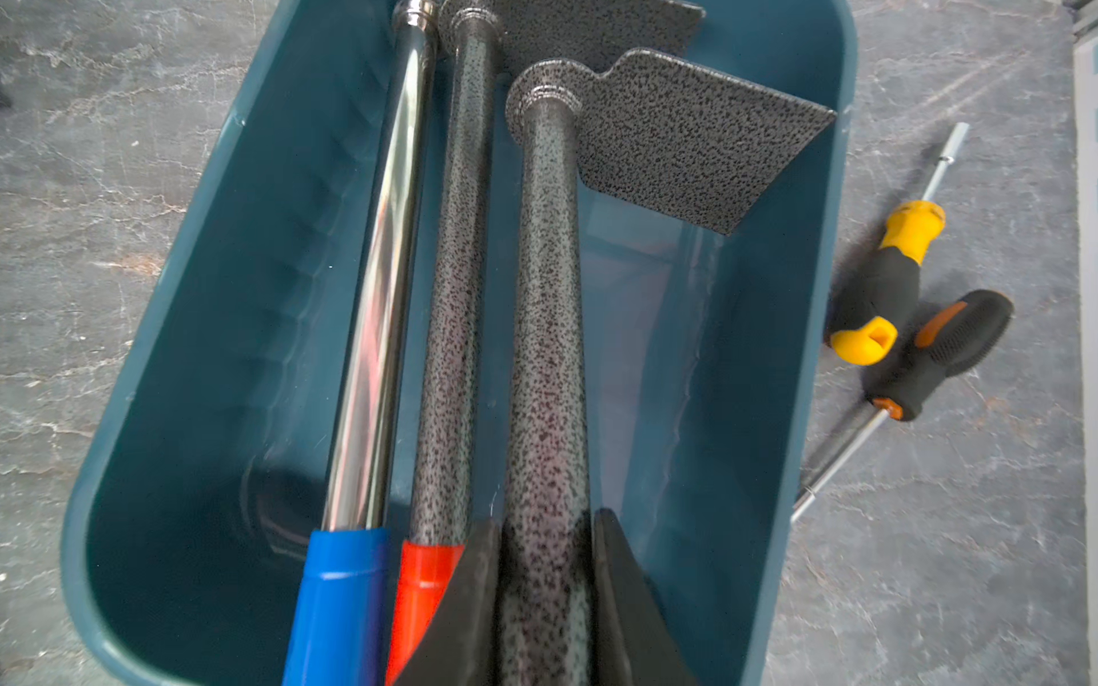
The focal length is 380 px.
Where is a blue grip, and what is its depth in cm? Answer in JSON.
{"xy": [341, 596], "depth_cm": 11.9}
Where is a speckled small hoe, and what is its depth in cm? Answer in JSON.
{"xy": [676, 136], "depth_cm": 16.6}
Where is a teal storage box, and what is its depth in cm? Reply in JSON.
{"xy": [196, 503], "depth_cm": 16.1}
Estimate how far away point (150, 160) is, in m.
0.216
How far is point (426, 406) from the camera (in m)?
0.141
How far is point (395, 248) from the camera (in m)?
0.164
